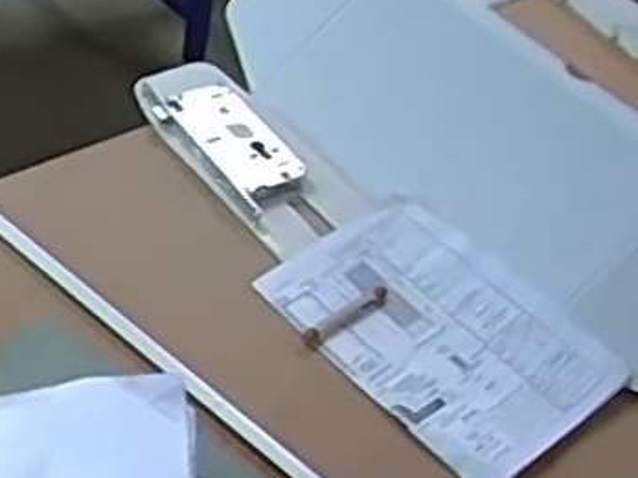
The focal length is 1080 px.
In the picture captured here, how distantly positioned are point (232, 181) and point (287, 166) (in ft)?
0.204

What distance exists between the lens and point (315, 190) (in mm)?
1139

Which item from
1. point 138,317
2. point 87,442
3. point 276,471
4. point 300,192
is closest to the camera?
point 87,442

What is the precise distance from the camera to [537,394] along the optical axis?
1007 mm

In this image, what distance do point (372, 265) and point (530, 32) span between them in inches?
13.11

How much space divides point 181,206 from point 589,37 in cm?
48.6

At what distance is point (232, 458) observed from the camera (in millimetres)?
858

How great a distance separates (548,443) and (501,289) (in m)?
0.167

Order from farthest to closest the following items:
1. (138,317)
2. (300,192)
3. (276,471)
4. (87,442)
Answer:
(300,192)
(138,317)
(276,471)
(87,442)

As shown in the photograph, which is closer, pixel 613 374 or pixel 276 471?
pixel 276 471

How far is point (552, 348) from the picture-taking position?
3.408ft

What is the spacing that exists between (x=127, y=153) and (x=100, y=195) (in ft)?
0.225

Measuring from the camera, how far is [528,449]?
960 millimetres

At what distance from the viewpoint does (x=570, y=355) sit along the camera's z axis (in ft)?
3.402

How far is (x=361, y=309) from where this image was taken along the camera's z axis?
1.029 m

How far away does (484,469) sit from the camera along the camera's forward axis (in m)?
0.936

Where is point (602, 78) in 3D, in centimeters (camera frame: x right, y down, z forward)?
(29.5, -16.8, 116.0)

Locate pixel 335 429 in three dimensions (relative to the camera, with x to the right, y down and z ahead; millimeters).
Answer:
(14, 166, 950)

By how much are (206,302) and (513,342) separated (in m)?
0.290

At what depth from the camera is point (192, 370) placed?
3.081 feet

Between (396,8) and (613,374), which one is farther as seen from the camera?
(396,8)

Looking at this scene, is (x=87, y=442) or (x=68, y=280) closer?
(x=87, y=442)

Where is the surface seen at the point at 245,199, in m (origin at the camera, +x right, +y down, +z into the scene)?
(-0.075, -0.040, 1.101)
